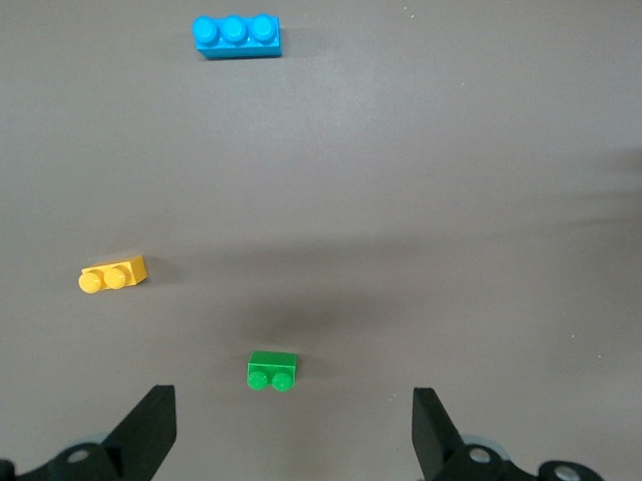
Find the green two-stud brick. Give the pixel, then the depth in cm. 272,369, 52.7 cm
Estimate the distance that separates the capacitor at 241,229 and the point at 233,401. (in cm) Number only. Not in this picture.
The blue three-stud brick is less than 100 cm from camera, true? Yes.
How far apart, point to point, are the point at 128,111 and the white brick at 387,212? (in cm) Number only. Not in this picture.
At what distance from the camera does the point at 429,316 appear? (in cm) Number only. 55.9
How much distance separates the camera from the point at 619,129? (in cm) Number only. 51.4
